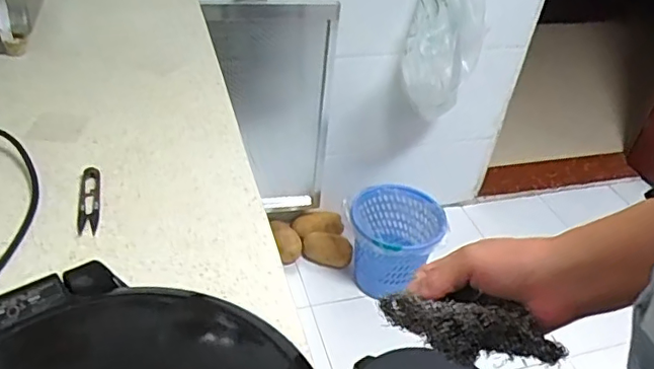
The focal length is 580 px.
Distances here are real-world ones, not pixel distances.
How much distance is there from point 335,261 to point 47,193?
101.4 centimetres

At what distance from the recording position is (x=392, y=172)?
5.524ft

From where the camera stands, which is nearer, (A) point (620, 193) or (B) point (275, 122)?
(B) point (275, 122)

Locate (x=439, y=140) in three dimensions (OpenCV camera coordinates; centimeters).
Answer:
(33.0, -12.9, 168.7)

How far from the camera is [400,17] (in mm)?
1430

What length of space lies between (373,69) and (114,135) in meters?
0.894

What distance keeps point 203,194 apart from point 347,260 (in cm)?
94.3

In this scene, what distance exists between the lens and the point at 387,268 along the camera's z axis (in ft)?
4.686

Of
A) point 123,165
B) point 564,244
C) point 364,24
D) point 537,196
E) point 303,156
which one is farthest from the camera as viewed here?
point 537,196

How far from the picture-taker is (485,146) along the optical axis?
5.871 feet

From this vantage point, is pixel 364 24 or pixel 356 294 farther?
pixel 356 294

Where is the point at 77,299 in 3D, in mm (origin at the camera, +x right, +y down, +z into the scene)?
(-183, 84, 423)

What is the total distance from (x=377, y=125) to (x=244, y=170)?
940mm

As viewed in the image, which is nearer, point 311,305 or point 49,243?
point 49,243

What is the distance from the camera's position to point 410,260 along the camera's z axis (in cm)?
140.0

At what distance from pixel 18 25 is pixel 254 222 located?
45.2 centimetres

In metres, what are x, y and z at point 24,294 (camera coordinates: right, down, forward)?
(-0.222, 0.081, 0.423)

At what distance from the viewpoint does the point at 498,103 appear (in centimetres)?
169.5

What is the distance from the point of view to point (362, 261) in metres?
1.442

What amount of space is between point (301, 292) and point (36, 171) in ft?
3.086

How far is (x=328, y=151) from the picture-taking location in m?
1.523

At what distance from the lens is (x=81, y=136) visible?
703 millimetres

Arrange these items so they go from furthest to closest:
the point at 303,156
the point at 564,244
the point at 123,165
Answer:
the point at 303,156, the point at 123,165, the point at 564,244
